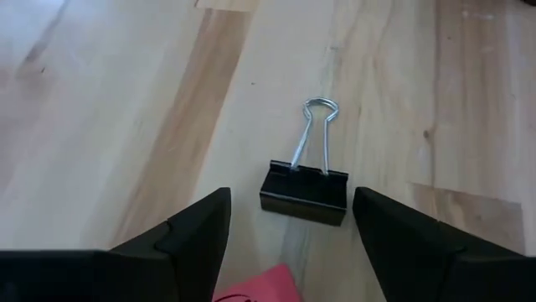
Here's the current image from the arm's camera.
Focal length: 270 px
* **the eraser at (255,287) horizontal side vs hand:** Left.
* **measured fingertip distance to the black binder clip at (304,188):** 0.7 centimeters.
